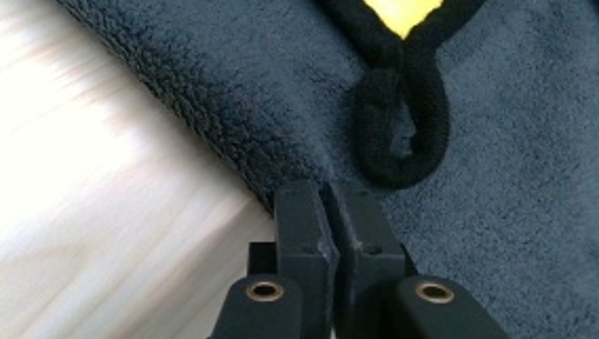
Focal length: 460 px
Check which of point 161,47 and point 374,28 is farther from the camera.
point 374,28

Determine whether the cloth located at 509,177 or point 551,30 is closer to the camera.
the cloth located at 509,177

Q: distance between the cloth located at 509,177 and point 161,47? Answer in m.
0.102 m

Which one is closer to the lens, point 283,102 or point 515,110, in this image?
point 283,102

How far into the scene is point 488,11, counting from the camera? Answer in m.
0.180 m

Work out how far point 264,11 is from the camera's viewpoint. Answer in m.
0.142 m

